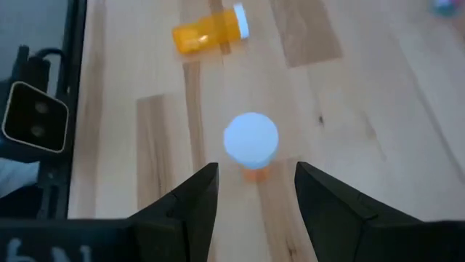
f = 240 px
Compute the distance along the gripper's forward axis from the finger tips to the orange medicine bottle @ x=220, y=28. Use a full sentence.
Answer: The forward offset of the orange medicine bottle @ x=220, y=28 from the gripper's fingertips along the approach axis is 122 mm.
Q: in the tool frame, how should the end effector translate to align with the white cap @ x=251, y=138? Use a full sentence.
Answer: The lateral and vertical move bringing the gripper in line with the white cap @ x=251, y=138 is 3 mm to the left and 14 mm up.
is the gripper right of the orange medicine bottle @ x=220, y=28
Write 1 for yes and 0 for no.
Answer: 1
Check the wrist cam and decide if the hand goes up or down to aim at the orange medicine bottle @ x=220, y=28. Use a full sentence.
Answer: From the wrist cam's viewpoint, getting the tool on the orange medicine bottle @ x=220, y=28 means going up.
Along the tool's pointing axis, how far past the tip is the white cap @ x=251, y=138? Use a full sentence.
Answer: To be level with the white cap @ x=251, y=138, the gripper must still advance 6 mm.
